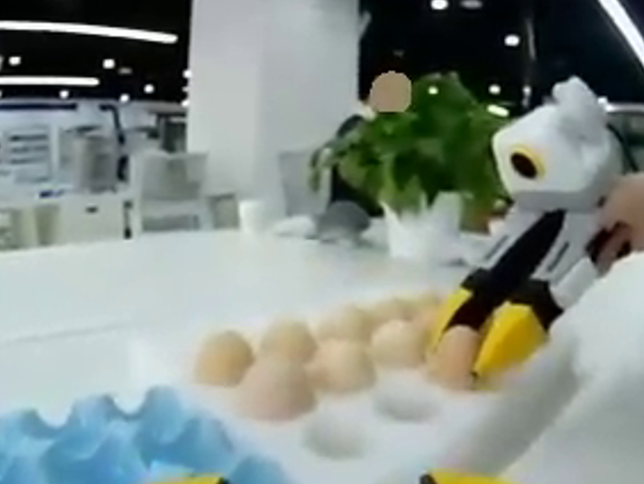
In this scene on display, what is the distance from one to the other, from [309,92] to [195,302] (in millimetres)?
3375

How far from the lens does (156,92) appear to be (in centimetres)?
546.9

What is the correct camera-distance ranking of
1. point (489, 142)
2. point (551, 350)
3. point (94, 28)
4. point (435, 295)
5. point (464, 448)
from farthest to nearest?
point (94, 28) > point (489, 142) > point (435, 295) > point (551, 350) > point (464, 448)

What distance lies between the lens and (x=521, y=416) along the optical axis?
27.8cm

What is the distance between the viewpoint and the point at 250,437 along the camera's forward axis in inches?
8.79

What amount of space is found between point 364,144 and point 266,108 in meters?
2.769

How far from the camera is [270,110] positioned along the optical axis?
3490mm

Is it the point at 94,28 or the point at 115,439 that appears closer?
the point at 115,439

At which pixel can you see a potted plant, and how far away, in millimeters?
[423,160], 765 millimeters

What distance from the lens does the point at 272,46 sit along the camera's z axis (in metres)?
3.464

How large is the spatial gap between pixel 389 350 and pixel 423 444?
0.099 m

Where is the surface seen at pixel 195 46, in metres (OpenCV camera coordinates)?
(-1.149, -1.784, 4.067)

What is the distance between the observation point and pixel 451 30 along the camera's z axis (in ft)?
15.947

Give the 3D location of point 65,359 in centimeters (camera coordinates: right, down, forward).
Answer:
(-22.5, 10.3, 37.5)

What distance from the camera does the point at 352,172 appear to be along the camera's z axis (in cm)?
90.4

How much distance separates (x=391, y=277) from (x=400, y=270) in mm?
51

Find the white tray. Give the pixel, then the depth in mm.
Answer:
(389, 434), 231 mm

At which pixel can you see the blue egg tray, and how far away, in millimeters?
(23, 480), 163 millimeters

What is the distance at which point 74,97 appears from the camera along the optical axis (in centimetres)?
530.0

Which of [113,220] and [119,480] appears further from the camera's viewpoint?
[113,220]
